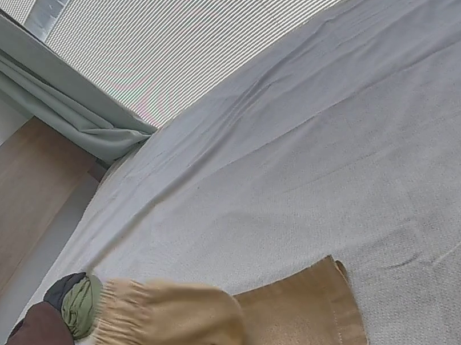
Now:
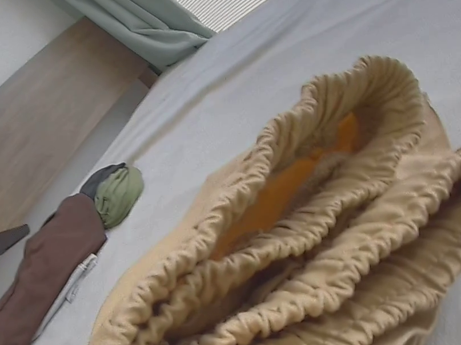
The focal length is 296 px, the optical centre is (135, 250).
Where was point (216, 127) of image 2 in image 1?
[166, 246]
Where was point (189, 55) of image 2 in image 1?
[133, 150]
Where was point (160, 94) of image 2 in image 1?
[109, 192]
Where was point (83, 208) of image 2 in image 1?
[51, 319]
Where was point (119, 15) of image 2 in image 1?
[68, 116]
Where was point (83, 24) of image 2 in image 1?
[33, 124]
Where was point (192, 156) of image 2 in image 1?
[149, 274]
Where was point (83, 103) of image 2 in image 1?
[37, 201]
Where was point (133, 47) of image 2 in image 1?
[81, 144]
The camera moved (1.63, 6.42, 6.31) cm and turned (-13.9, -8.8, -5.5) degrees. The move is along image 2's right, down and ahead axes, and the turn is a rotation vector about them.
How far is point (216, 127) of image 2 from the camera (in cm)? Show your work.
In image 1: (166, 246)
Lens distortion: too large to triangulate
Depth ≈ 41.5 cm
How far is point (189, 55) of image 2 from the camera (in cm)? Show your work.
In image 1: (133, 150)
Lens distortion: too large to triangulate
Depth ≈ 109.1 cm
